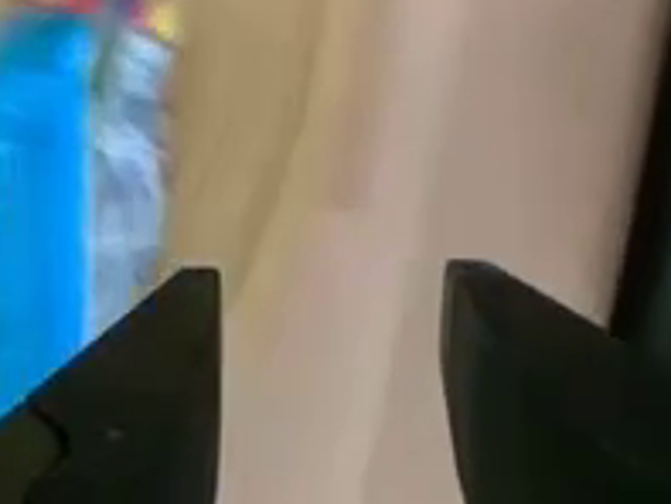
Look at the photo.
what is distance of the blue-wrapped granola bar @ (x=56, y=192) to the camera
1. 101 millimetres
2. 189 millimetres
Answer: 2. 189 millimetres
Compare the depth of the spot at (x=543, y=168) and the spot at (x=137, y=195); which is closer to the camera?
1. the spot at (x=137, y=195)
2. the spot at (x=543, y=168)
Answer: 1. the spot at (x=137, y=195)
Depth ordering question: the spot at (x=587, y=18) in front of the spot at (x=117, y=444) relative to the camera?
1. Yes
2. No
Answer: 2. No
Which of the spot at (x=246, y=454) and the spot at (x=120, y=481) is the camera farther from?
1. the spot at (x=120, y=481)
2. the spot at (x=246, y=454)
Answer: 2. the spot at (x=246, y=454)
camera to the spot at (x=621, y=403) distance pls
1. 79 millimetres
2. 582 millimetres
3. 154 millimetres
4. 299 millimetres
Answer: 1. 79 millimetres
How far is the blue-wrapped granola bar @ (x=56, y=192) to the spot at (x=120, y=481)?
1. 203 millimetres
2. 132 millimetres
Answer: 2. 132 millimetres
